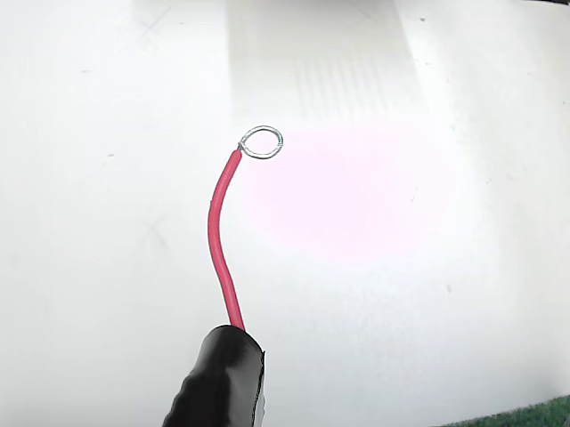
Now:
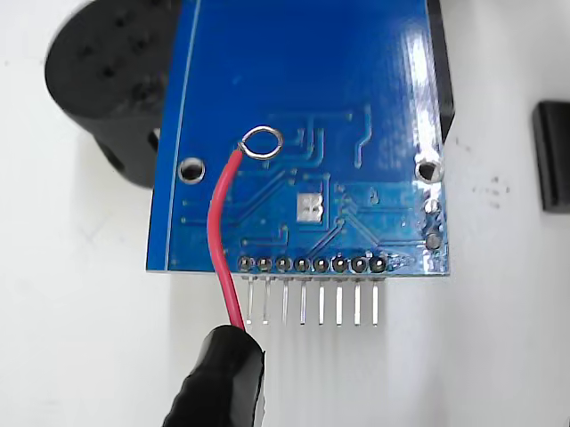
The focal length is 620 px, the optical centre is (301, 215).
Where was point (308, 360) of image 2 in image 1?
[350, 83]
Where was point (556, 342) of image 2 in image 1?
[539, 76]
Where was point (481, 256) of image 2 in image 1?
[465, 21]
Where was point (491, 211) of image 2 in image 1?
out of view
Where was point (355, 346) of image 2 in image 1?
[385, 72]
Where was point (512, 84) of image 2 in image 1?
out of view
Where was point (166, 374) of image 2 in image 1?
[228, 105]
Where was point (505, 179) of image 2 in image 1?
out of view
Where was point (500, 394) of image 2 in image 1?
[507, 106]
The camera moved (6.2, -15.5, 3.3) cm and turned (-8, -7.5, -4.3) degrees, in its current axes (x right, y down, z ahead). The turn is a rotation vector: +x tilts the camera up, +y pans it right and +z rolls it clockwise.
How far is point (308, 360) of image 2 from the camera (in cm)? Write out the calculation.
Match in image 1: (350, 83)
Lens distortion: small
With the camera's turn undone = (350, 83) rotated by (8, 7.5, 4.3) degrees = (451, -7)
Parallax in y = -7 - 360 = -367 px
Pixels from centre = -7 - 215 = -222 px
Depth = (focal length * move down - pixels from centre * move ahead) / parallax = (620 * (-15.5) - (-222) * 3.3) / (-367) = (-9610 - (-732.6)) / (-367) = -8877.4 / (-367) = 24.2 cm
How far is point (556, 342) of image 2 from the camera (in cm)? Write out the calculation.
Match in image 1: (539, 76)
Lens distortion: too large to triangulate
Depth: about 23.0 cm
